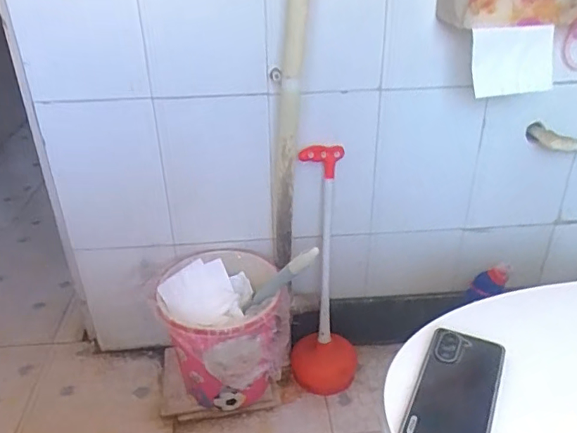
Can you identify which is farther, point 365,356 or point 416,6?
point 365,356

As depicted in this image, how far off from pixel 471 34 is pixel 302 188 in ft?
1.269

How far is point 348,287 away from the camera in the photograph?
1.110 metres

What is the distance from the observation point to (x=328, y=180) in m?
0.955

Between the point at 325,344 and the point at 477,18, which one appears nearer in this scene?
the point at 477,18

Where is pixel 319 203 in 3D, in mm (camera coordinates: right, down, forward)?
(61, -25, 996)

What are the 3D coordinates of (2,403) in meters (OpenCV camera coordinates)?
(-0.588, 0.384, 1.058)

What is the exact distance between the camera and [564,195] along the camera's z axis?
1.050 m

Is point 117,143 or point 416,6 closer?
point 416,6

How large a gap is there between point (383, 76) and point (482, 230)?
0.396 m

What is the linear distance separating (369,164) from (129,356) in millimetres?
684

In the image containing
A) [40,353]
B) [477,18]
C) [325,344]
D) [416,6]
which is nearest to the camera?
[477,18]

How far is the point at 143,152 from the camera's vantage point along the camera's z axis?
3.405ft

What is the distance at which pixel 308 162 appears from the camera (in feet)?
3.063

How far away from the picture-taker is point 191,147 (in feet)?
3.327

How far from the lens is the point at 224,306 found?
0.971 metres

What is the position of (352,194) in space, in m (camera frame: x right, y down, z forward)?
(0.123, -0.043, 0.993)

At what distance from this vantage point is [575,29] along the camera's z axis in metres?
0.857

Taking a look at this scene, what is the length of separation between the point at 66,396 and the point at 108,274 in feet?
0.919

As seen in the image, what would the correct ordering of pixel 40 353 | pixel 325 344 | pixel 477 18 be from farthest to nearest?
pixel 40 353 > pixel 325 344 > pixel 477 18

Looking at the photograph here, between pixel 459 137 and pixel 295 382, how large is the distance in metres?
0.588

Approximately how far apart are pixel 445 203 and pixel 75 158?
807 mm

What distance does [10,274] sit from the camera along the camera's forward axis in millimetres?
1411
